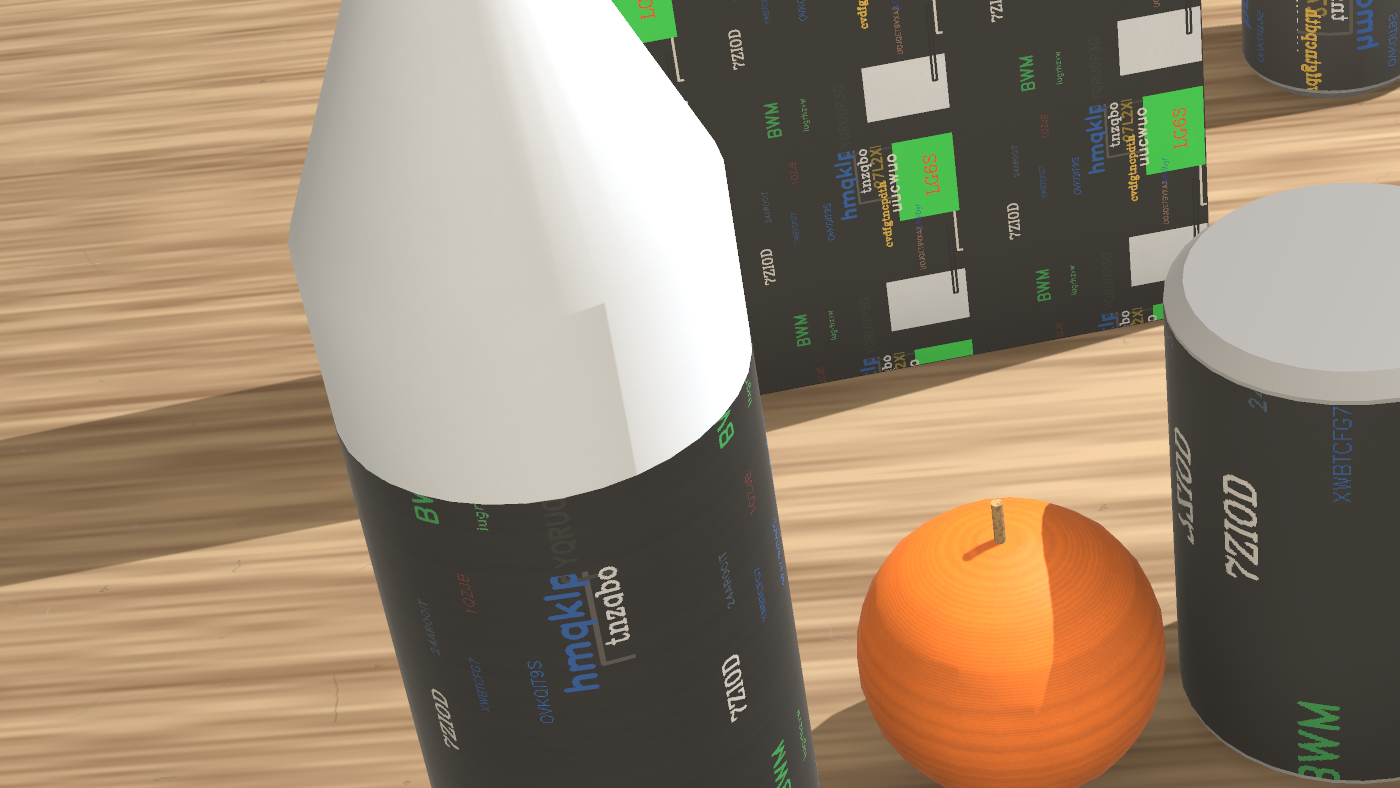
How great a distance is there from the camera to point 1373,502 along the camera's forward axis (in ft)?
1.815

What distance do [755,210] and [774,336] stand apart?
39 mm

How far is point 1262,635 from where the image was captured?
0.584m

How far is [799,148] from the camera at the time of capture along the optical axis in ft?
2.301

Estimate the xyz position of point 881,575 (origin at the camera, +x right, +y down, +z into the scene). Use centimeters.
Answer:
(3.9, 3.9, 60.3)

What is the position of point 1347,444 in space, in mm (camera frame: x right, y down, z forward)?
(125, 10, 545)

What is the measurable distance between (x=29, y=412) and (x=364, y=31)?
363 millimetres

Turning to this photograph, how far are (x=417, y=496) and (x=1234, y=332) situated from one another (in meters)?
0.172

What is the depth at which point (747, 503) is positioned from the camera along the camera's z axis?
0.504 meters

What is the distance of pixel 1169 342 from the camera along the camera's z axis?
0.570 m

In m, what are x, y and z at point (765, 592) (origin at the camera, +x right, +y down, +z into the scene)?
(0.012, 0.036, 0.518)

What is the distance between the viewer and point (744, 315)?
496mm

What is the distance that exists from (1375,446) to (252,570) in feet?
0.978

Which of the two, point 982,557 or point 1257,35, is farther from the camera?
point 1257,35

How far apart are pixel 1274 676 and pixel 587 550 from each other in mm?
177

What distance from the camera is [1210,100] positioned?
831 mm

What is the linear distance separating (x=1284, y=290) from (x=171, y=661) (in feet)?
0.948

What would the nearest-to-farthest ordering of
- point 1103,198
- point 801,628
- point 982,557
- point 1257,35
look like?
point 982,557 < point 801,628 < point 1103,198 < point 1257,35

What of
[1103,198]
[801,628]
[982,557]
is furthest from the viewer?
[1103,198]

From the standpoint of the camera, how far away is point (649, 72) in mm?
469

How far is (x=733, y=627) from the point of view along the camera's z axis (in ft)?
1.675

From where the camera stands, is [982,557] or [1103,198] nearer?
[982,557]

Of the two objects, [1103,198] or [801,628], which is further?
[1103,198]
